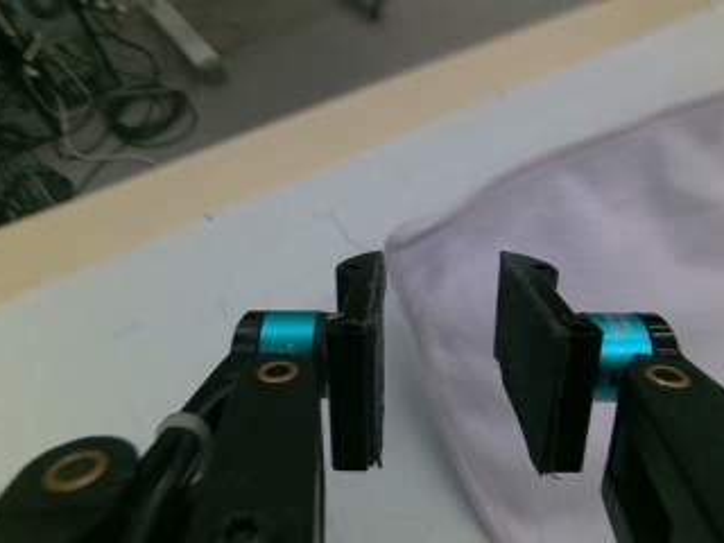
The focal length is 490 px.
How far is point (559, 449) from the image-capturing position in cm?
7.9

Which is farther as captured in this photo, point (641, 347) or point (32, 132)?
point (32, 132)

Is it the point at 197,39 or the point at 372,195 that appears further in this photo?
the point at 197,39

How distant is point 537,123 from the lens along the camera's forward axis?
0.984 ft

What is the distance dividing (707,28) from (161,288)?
1.383ft

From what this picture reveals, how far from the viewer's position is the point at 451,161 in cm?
28.5

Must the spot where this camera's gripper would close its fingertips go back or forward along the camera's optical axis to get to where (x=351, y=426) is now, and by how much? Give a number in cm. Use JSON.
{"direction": "back", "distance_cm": 3.1}

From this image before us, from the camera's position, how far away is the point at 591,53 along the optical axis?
0.345 meters

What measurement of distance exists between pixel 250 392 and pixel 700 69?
392mm

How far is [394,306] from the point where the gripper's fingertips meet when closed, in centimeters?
12.1

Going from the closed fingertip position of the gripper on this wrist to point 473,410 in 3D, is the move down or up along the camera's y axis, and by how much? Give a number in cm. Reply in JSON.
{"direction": "down", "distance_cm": 5.1}

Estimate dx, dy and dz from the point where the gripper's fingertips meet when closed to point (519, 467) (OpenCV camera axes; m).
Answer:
(0.045, 0.069, 0.076)

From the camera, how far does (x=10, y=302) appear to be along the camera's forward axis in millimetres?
253

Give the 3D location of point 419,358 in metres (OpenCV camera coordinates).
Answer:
(0.026, 0.039, 0.217)

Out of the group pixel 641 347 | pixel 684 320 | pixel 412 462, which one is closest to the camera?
pixel 641 347

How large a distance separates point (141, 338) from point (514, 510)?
17.8 cm

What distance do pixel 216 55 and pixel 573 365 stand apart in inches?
58.95

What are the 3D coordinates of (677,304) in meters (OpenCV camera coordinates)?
(0.149, 0.016, 0.222)

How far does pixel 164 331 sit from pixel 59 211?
0.129 m

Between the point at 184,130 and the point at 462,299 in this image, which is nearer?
the point at 462,299

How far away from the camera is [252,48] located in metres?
1.477

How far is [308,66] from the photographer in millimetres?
1411

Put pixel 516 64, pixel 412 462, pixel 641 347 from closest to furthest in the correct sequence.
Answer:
pixel 641 347
pixel 412 462
pixel 516 64

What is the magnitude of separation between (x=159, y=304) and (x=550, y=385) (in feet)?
0.691

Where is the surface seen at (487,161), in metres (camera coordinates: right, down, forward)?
(0.074, -0.064, 0.283)

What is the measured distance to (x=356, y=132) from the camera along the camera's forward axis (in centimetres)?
31.5

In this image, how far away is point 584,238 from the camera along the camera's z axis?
0.809 ft
